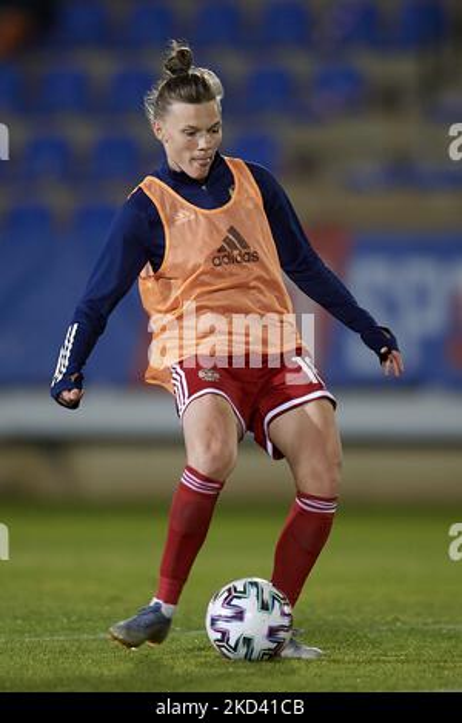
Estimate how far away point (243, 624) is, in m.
5.62
